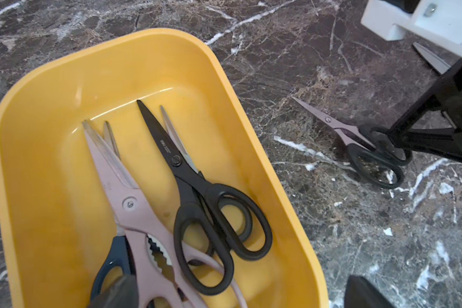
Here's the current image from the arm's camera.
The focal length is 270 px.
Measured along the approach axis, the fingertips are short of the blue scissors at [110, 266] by 77 mm.
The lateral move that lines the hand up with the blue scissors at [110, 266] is 99 mm left.
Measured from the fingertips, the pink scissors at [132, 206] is 146 mm away.
